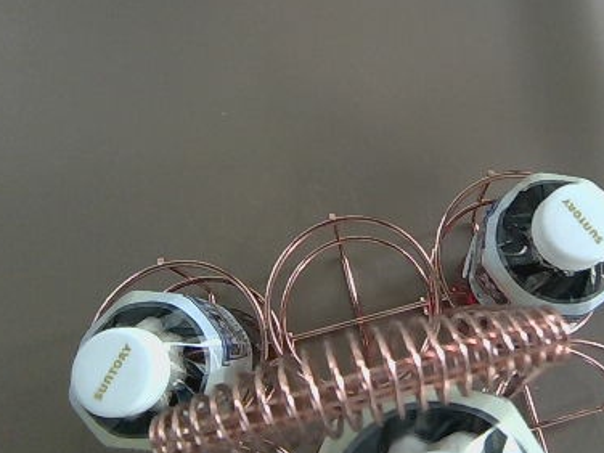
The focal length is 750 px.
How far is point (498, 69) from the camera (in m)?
0.52
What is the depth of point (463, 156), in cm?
49.6
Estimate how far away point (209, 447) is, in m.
0.17
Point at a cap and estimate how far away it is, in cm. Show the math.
Position in the image: (122, 365)
Endpoints: (73, 372), (171, 372)
Size in the image = 171 − 73 = 98 px
Physical size ≈ 3.2 cm
Distance from the camera = focal length × physical size / size in the image = 750 × 3.2 / 98 = 24.5 cm
